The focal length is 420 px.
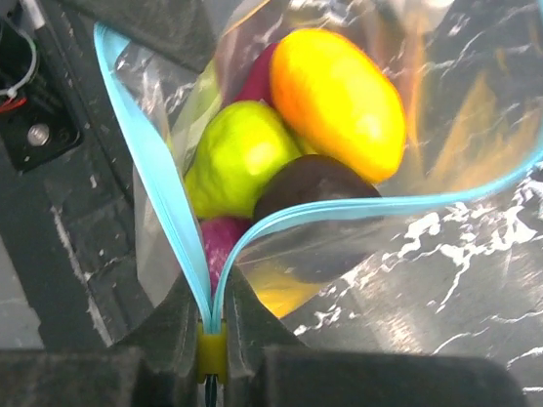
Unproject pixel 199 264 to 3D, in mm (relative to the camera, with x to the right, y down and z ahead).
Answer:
(-20, 17, 114)

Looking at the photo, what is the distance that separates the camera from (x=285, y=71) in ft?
0.79

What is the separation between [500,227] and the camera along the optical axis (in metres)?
0.35

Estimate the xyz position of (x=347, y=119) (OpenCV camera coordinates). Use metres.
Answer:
(0.037, -0.042, 0.219)

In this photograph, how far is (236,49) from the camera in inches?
14.77

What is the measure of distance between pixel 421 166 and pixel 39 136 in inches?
13.10

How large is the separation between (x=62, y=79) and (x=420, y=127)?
0.32 metres

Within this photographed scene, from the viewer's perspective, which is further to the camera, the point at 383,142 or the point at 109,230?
the point at 109,230

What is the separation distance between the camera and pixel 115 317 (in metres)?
0.34

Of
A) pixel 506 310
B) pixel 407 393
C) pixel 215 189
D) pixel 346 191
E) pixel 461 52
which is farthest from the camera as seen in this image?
pixel 461 52

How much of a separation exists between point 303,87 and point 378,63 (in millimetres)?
169

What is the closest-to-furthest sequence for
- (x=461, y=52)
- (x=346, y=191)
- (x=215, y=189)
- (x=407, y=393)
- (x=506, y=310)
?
(x=407, y=393) → (x=346, y=191) → (x=215, y=189) → (x=506, y=310) → (x=461, y=52)

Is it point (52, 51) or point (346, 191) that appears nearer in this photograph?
point (346, 191)

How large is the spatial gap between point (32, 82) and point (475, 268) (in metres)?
0.41

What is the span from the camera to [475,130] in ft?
1.20

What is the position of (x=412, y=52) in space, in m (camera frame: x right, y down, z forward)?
(0.117, -0.127, 0.376)

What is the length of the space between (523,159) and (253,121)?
239mm

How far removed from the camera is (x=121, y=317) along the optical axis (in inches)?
13.57

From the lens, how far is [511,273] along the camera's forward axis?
0.35m

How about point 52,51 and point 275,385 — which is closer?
point 275,385

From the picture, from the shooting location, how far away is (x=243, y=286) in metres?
0.12

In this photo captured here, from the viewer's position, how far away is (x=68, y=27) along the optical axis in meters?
0.39

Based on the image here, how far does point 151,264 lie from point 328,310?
151 mm
